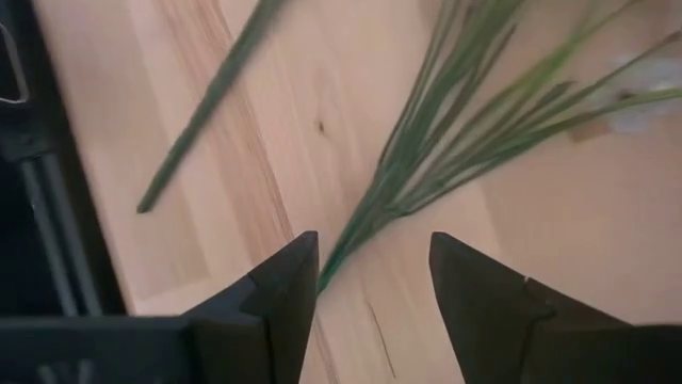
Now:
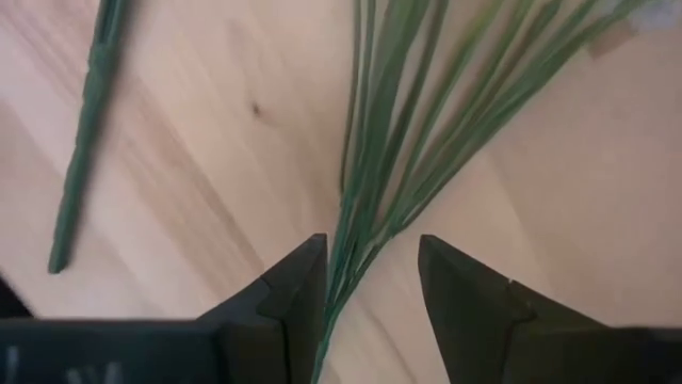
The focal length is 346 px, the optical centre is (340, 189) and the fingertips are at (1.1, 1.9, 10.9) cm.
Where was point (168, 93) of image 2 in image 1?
[262, 102]
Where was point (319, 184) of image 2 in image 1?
[352, 188]
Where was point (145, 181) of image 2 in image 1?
[227, 160]
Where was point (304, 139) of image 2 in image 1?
[349, 154]
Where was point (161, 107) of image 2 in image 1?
[255, 111]
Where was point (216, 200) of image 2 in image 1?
[273, 184]
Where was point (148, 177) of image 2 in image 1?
[230, 158]
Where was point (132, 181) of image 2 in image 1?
[217, 160]
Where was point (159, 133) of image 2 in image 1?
[247, 129]
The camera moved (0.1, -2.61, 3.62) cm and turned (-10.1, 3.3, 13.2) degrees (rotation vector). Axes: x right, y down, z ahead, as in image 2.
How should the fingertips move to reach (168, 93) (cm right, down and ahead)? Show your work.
Match in image 1: (262, 102)
Lens distortion: small
Without the rotation = (262, 102) rotated by (10.1, -3.3, -13.2) degrees = (209, 57)
Shift in x = 209 - 168 = 41 px
Pixels from centre = 209 - 340 = -131 px
Depth = (focal length * move right - pixels from centre * move ahead) / shift = (346 * 0.1 - (-131) * 3.62) / 41 = (34.6 - (-474.22)) / 41 = 508.82 / 41 = 12.4 cm
Right of the camera = (x - centre x) * depth / focal length = (168 - 340) * 12.4 / 346 = -6.2 cm
Down from the camera = (y - centre y) * depth / focal length = (93 - 189) * 12.4 / 346 = -3.4 cm
From the fingertips = (right, down, depth) - fingertips = (-6.2, -3.4, 12.4) - (1.1, 1.9, 10.9) = (-7.3, -5.3, 1.5) cm
Between the fingers? no
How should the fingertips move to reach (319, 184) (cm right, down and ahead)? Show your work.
Match in image 1: (352, 188)
Lens distortion: small
Without the rotation = (352, 188) rotated by (10.1, -3.3, -13.2) degrees = (325, 126)
Shift in y = 126 - 184 = -58 px
Pixels from centre = 126 - 189 = -63 px
Depth = (focal length * move down - pixels from centre * move ahead) / shift = (346 * (-2.61) - (-63) * 3.62) / (-58) = (-903.06 - (-228.06)) / (-58) = -675 / (-58) = 11.6 cm
Right of the camera = (x - centre x) * depth / focal length = (319 - 340) * 11.6 / 346 = -0.7 cm
Down from the camera = (y - centre y) * depth / focal length = (184 - 189) * 11.6 / 346 = -0.2 cm
From the fingertips = (right, down, depth) - fingertips = (-0.7, -0.2, 11.6) - (1.1, 1.9, 10.9) = (-1.8, -2.1, 0.7) cm
Between the fingers? maybe
